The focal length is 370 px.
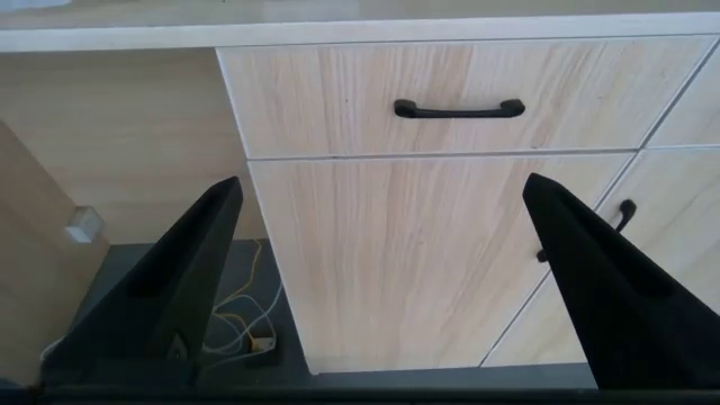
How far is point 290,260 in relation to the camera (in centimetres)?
60.9

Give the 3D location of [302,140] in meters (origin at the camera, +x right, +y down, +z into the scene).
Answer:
(-0.065, -0.068, 0.408)

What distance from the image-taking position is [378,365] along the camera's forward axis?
1.03 m

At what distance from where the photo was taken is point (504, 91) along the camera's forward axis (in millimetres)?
373

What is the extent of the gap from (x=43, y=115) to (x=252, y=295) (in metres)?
0.74

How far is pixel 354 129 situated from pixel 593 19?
0.24 m

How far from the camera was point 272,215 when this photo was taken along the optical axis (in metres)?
0.52

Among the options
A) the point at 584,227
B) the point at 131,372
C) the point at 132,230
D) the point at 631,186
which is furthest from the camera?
the point at 132,230

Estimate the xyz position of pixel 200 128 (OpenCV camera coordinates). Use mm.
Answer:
(-424, -192, 977)

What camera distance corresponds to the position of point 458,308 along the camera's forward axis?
2.586ft

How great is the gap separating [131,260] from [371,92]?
1.26 metres

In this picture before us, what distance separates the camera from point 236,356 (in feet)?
3.57

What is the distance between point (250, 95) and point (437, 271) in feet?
1.53

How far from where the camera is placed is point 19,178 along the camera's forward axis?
0.97 meters

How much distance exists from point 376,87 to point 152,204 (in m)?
1.08

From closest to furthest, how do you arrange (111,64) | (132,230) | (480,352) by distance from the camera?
(111,64) < (480,352) < (132,230)

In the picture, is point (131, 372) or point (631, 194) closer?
point (131, 372)

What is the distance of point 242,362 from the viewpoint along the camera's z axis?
1.08 m

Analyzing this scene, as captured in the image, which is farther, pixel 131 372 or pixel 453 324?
pixel 453 324

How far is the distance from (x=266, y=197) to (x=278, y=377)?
2.539 ft

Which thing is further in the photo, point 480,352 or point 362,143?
point 480,352

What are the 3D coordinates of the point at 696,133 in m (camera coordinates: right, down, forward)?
(0.412, -0.083, 0.452)

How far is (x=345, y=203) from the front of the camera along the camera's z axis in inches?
19.96
